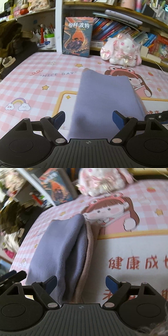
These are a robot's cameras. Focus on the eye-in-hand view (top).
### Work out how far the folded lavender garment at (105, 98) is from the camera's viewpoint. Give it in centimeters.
Around 23.1 cm

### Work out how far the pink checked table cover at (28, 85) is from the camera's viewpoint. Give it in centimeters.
Around 32.4 cm

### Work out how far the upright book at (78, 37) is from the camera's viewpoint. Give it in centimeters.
Around 48.8 cm

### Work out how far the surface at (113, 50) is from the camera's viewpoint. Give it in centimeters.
Around 44.4 cm

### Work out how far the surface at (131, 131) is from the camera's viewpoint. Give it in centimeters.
Around 6.7 cm

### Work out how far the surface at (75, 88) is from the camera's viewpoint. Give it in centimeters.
Around 32.7 cm

